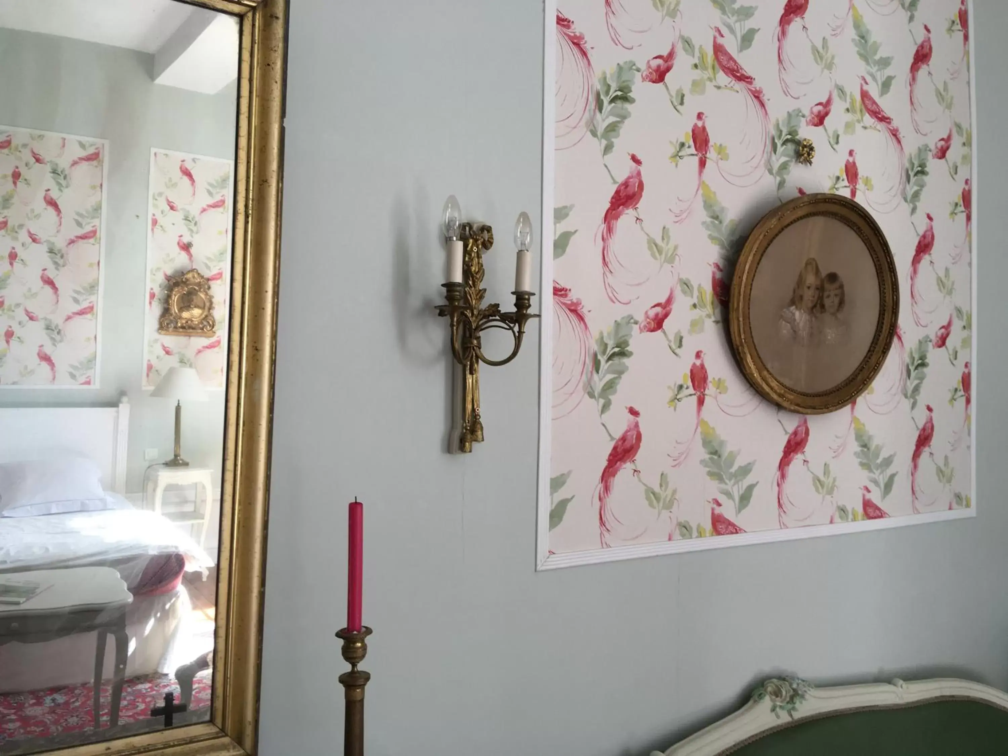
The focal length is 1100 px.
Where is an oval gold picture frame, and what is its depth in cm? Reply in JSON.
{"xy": [749, 294], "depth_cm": 243.3}
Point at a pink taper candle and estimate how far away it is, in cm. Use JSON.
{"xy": [355, 565], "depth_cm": 171.4}
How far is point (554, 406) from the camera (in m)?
2.18
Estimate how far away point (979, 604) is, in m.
3.01
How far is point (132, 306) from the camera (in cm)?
171.2
